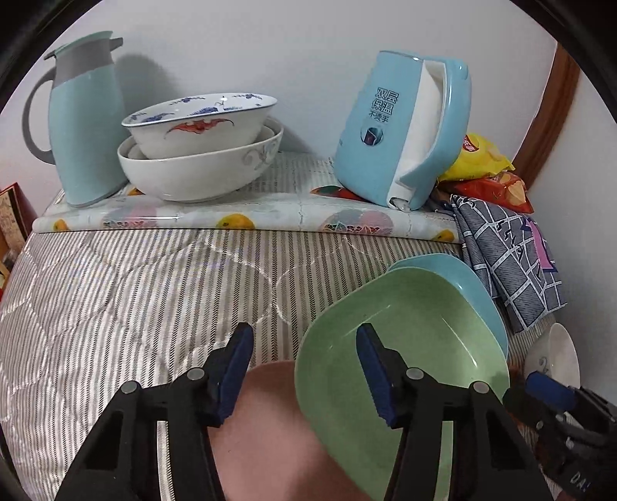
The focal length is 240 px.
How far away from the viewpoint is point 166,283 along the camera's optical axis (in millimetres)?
184

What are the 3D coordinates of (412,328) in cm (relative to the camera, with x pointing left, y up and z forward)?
(-7.8, -4.4, 15.4)

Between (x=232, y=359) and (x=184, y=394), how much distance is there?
0.025 meters

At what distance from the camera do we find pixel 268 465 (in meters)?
0.112

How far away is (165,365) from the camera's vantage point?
0.145m

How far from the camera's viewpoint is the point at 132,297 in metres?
0.169

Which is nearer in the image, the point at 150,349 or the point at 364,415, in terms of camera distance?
the point at 364,415

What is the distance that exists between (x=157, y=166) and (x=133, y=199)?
9.6 cm

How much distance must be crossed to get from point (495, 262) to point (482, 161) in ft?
0.654

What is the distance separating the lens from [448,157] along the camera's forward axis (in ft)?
0.557

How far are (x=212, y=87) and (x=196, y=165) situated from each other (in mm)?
206

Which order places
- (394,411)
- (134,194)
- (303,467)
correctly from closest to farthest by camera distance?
(394,411) → (303,467) → (134,194)

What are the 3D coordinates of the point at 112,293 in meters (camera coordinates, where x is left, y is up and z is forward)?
(0.179, -0.024, 0.166)

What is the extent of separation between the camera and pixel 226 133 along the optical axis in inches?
7.06

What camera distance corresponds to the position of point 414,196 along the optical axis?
26.5 centimetres

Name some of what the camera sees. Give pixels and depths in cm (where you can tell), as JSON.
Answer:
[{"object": "blue kettle", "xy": [401, 130], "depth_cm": 20.9}, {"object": "pale blue jug", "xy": [85, 127]}, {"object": "pink plate", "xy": [269, 435], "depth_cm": 12.3}, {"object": "bed", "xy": [115, 301], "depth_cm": 16.3}, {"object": "fruit-patterned mat", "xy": [239, 215], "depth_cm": 21.7}]

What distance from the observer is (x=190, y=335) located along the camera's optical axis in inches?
6.41

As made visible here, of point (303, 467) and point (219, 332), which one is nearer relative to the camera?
point (303, 467)
